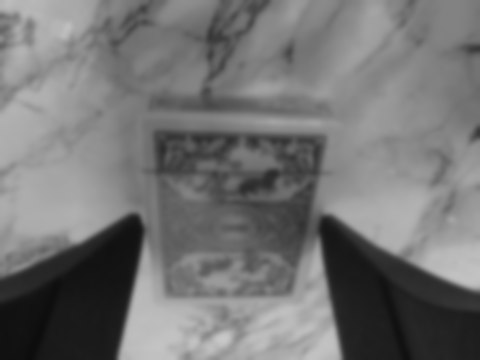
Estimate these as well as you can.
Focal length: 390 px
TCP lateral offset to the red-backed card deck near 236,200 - 3 mm to the right
